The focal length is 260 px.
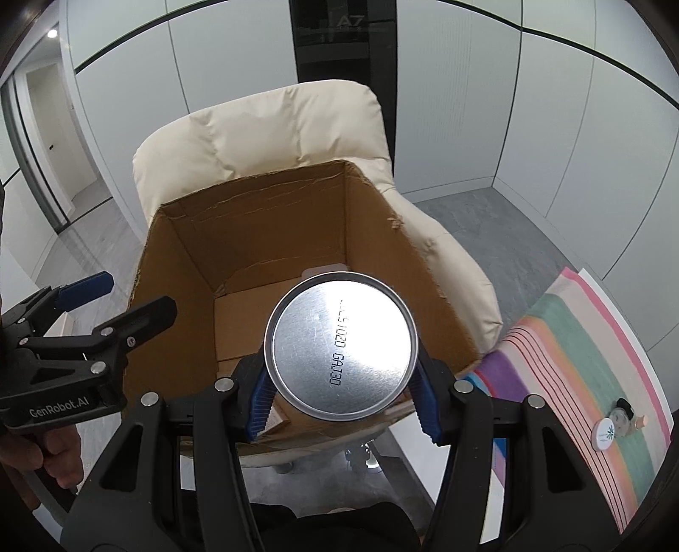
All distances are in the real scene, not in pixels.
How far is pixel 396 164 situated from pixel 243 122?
81.3 cm

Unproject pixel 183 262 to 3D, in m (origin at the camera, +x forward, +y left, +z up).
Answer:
(0.334, 0.231, 0.006)

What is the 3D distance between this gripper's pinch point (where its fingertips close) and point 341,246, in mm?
333

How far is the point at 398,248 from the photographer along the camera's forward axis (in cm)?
25.0

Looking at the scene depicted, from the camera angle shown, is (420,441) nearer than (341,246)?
Yes

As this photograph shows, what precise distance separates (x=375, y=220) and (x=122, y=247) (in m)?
1.719

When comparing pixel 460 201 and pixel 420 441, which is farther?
pixel 460 201

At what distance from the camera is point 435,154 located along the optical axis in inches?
43.32

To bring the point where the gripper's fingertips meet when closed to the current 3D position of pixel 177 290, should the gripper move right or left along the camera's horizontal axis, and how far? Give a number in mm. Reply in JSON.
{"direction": "left", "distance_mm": 217}

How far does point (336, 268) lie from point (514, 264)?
3.133 ft

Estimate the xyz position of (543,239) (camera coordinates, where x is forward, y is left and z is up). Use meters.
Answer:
(1.080, -1.083, 0.147)

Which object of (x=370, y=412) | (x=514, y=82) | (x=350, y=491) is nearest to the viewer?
(x=370, y=412)

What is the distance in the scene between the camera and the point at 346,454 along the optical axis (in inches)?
23.36

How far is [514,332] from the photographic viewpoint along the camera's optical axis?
34.1 cm

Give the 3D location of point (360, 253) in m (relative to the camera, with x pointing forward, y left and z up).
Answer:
(0.387, -0.029, 0.020)

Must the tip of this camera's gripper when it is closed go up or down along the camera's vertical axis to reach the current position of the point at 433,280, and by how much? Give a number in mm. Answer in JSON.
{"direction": "up", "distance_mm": 26}

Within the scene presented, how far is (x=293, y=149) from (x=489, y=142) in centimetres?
120.2

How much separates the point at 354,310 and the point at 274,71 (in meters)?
0.867

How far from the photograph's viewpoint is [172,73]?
0.506m

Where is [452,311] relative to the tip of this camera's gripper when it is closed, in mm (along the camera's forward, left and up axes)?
(51, -82, 3)

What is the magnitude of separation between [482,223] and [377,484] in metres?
1.205

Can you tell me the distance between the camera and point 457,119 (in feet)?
3.211

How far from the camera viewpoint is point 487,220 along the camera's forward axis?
1185 millimetres

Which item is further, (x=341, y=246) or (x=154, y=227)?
(x=341, y=246)

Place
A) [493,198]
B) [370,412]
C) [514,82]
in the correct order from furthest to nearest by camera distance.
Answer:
[493,198] > [514,82] > [370,412]

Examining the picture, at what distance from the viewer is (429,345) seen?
0.224m

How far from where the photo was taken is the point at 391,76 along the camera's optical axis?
2.515 feet
